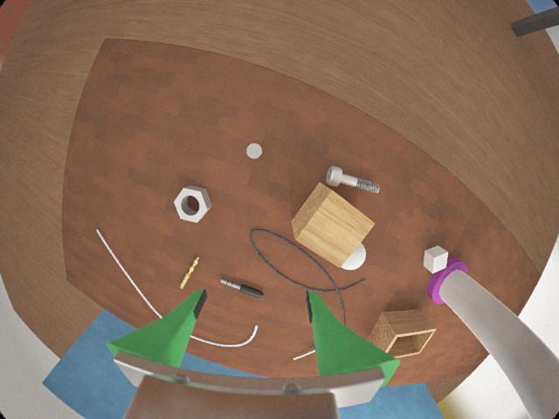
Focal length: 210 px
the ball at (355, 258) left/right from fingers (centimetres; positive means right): +10
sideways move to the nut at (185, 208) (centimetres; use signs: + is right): -10
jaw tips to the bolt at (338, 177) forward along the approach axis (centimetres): 14
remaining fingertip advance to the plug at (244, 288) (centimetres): 15
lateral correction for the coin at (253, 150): left
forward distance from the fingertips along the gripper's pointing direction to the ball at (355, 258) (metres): 0.12
